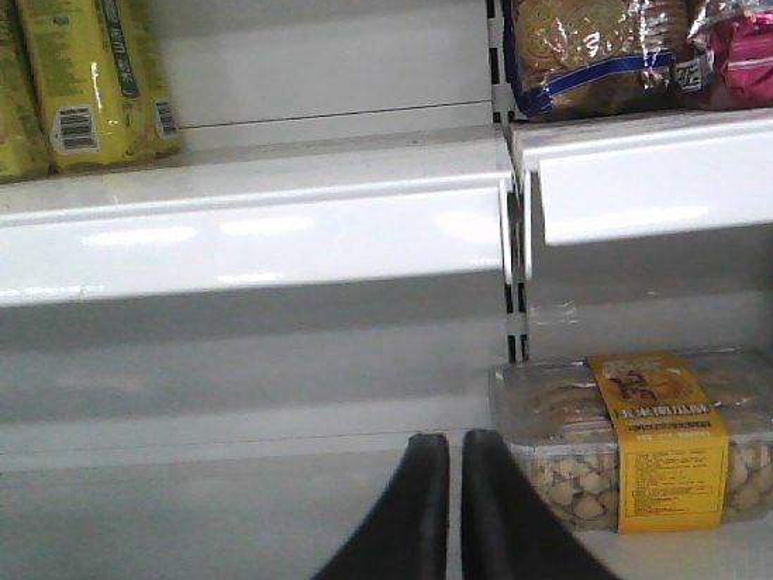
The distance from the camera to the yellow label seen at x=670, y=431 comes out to forty-seven centimetres.
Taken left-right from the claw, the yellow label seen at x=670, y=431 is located fifteen centimetres right.
